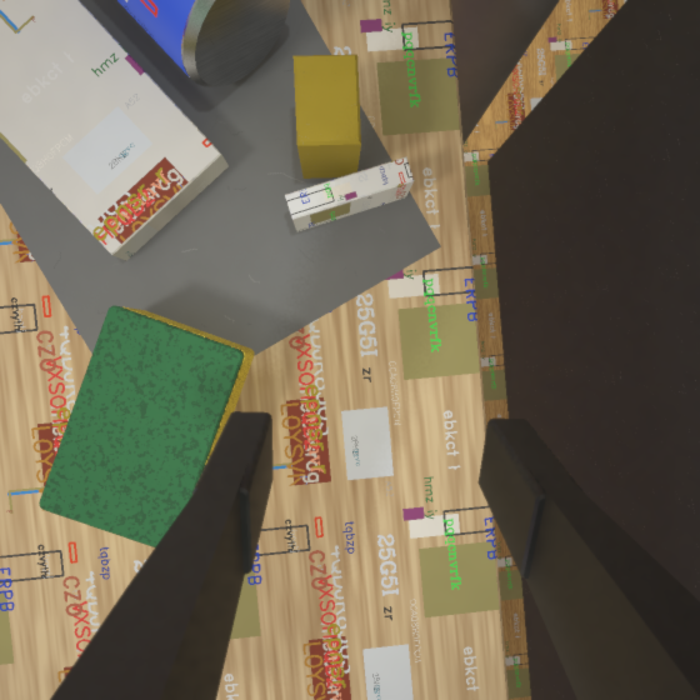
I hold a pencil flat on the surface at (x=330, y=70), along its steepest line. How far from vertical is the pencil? 90 degrees
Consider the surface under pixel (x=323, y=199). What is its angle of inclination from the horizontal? 0 degrees
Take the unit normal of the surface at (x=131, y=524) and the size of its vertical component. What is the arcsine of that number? 90 degrees
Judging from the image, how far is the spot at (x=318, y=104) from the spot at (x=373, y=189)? 5.0 cm
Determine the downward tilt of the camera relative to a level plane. 88 degrees
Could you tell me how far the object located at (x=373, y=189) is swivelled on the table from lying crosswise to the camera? 18 degrees
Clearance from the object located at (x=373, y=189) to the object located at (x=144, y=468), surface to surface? 7.6 cm
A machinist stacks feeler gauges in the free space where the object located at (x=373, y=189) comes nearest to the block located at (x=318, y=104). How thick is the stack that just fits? 0.7 cm
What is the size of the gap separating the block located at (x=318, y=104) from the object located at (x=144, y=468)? 10.8 cm
